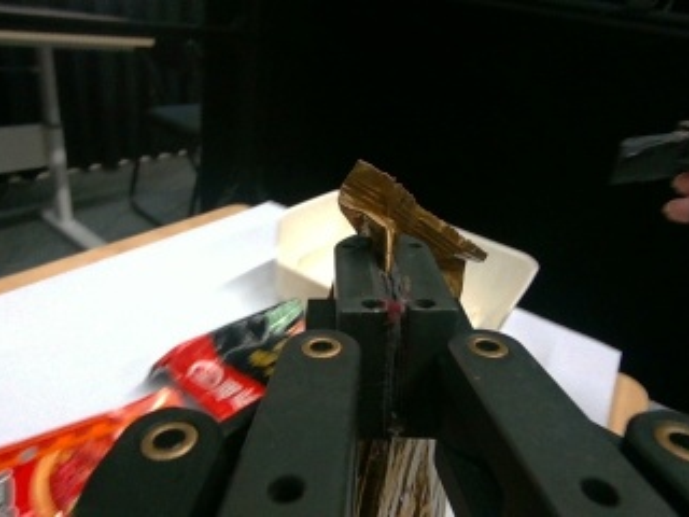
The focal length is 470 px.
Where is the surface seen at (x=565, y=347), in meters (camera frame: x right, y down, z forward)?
(0.237, 0.096, 0.506)

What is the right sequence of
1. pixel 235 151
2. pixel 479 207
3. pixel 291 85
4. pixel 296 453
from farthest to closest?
pixel 235 151 → pixel 291 85 → pixel 479 207 → pixel 296 453

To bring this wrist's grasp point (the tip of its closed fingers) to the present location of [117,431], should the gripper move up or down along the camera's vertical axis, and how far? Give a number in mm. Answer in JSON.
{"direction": "down", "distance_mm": 106}

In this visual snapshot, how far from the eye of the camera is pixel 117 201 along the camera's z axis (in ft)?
6.736

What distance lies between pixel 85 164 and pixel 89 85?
0.380 metres

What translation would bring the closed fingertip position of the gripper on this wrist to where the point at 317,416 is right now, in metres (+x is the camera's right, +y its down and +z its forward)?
(-0.010, 0.011, -0.057)

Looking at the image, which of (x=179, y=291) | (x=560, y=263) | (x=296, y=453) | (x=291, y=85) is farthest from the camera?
(x=291, y=85)

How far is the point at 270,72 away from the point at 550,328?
1.197 metres

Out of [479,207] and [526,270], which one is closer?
[526,270]

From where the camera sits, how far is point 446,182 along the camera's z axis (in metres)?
1.184

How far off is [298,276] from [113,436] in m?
0.209

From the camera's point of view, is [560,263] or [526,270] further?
[560,263]

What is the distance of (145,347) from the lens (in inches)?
15.55

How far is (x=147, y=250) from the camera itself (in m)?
0.533

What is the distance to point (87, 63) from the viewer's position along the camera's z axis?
6.818ft

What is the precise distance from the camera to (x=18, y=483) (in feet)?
0.863

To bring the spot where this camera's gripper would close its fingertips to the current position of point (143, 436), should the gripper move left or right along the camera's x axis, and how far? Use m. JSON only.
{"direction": "left", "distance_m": 0.031}

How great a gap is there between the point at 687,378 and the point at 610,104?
1.902ft

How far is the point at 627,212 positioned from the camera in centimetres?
95.5

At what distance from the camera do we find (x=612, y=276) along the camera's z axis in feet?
3.228

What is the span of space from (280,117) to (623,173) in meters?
1.288

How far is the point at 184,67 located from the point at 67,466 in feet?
5.343

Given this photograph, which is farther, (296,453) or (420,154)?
(420,154)

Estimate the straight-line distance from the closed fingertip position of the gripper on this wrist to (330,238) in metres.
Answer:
0.412

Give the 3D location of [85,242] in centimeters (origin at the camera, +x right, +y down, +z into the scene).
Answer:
(-93.2, -5.8, 165.0)

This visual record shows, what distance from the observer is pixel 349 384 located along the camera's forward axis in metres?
0.062

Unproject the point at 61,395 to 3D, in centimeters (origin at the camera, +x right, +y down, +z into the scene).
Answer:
(-20.9, 10.1, 33.7)
